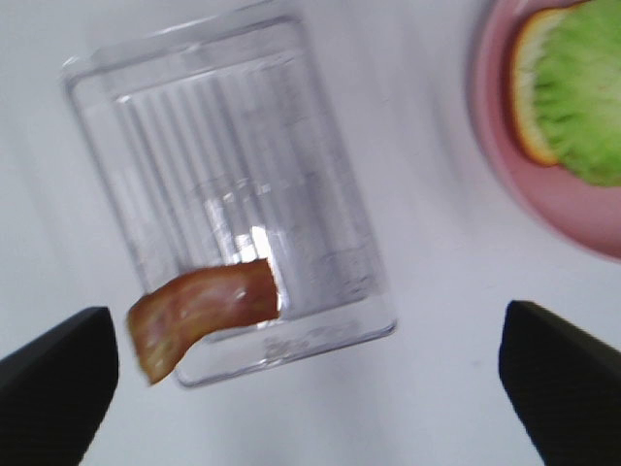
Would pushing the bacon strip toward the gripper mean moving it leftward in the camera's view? no
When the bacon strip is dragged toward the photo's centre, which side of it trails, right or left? left
